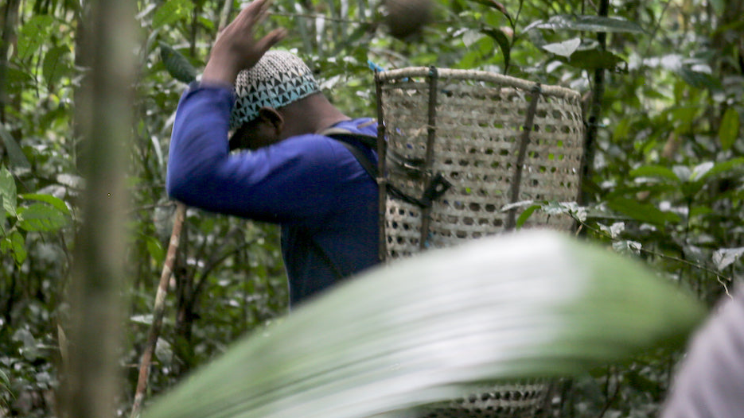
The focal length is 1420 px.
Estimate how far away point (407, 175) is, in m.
2.892
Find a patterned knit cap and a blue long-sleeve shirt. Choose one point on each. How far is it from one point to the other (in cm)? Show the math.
Patterned knit cap: pixel (270, 85), depth ≈ 319.8 cm
Blue long-sleeve shirt: pixel (280, 188), depth ≈ 300.8 cm
Difference in the image plane ≈ 24.4 cm
Depth difference = 319.8 - 300.8 = 19.0 cm
Total distance = √(difference in the image plane² + depth difference²) = √(24.4² + 19.0²) = 30.9 cm
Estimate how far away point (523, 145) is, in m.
2.851
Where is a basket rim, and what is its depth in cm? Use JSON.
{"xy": [475, 78], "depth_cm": 281.6}
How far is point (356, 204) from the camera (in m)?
3.077
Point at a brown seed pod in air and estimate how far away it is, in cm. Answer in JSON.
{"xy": [408, 10], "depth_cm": 331.4}
